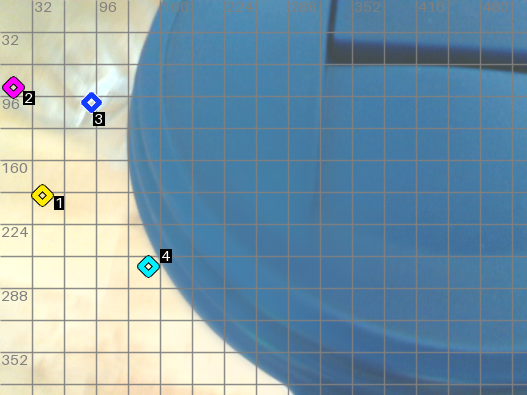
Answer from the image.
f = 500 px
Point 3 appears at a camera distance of 39 centimetres.
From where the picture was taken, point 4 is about 38 centimetres away.
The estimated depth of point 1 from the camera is 38 centimetres.
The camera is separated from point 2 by 39 centimetres.
